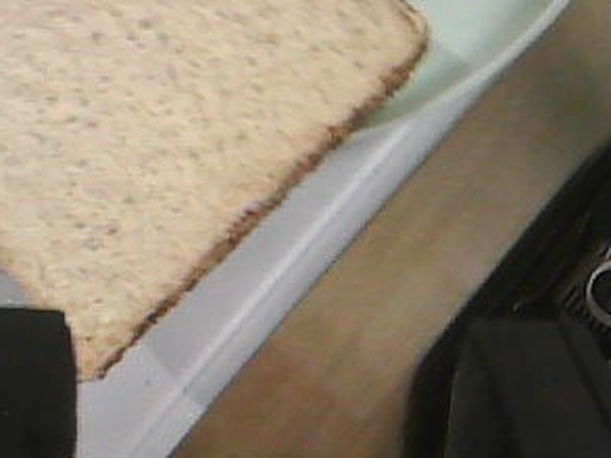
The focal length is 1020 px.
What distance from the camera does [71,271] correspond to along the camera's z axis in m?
0.222

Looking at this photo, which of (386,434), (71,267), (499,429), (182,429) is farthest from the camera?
(386,434)

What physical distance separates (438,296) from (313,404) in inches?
6.64

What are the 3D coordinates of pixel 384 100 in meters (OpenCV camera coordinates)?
(0.018, -0.030, 0.234)

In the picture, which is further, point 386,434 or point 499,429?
point 386,434

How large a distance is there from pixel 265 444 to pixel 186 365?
0.816 metres

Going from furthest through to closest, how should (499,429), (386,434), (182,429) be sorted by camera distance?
(386,434) → (182,429) → (499,429)

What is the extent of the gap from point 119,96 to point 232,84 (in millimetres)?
26

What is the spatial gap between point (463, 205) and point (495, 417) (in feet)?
3.203

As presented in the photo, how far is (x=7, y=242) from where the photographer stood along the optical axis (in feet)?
0.730

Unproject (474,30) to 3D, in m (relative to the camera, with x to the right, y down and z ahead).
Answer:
(0.043, -0.051, 0.260)

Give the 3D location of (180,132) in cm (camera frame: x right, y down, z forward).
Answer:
(-2.8, -2.2, 23.0)

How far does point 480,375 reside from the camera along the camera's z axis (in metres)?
0.109

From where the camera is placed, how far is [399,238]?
106.7cm

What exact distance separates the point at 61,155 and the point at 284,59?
0.055 metres

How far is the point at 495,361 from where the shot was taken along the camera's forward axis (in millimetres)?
107

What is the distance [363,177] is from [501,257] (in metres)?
0.819

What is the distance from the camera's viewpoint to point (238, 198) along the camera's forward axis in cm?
22.6

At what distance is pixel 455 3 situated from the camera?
10.27 inches

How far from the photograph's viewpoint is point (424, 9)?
10.30 inches

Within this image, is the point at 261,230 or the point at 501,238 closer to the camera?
the point at 261,230

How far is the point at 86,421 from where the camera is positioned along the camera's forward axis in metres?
0.260
